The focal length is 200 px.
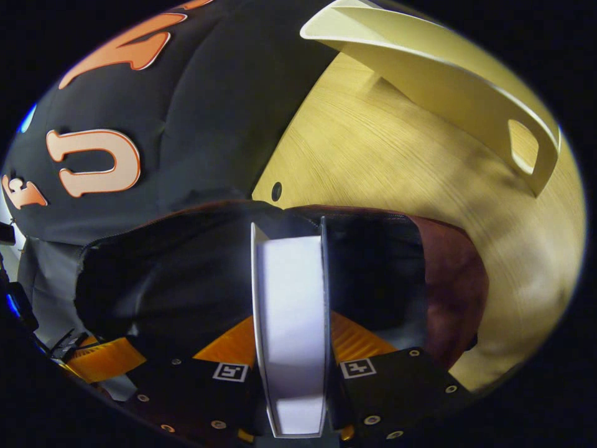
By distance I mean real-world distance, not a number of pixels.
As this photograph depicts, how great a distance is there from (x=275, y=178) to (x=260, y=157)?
3.66 inches

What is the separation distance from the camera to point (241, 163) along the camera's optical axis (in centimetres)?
54.8

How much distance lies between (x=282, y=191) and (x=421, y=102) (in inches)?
16.10

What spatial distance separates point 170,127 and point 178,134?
0.03m

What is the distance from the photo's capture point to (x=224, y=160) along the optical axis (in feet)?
1.67

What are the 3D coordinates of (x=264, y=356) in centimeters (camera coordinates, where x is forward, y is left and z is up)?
(8.5, 1.7, -8.2)

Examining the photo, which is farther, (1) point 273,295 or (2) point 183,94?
(2) point 183,94

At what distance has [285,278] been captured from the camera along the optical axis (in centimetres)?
10.4

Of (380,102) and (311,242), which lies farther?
(380,102)

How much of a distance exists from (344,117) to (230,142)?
0.30 m

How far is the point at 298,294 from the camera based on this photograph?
0.10 meters

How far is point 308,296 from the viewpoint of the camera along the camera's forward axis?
3.91 inches

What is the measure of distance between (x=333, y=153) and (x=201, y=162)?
1.159 feet

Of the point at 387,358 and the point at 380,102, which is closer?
the point at 387,358

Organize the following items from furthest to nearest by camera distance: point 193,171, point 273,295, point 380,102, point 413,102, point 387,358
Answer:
point 193,171 > point 380,102 > point 413,102 > point 273,295 > point 387,358

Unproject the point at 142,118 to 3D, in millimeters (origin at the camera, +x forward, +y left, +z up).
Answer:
(267, 328, 263)

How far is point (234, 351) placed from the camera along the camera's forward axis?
0.268 ft

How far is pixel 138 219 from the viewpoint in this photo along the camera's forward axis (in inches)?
22.20

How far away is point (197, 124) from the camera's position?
1.194ft

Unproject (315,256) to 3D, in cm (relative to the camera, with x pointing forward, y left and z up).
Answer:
(10.8, -0.9, -2.0)

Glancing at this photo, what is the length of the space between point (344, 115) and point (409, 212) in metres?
0.24

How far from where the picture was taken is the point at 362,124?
0.945 ft

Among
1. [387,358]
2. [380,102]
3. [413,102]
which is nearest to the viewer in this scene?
[387,358]
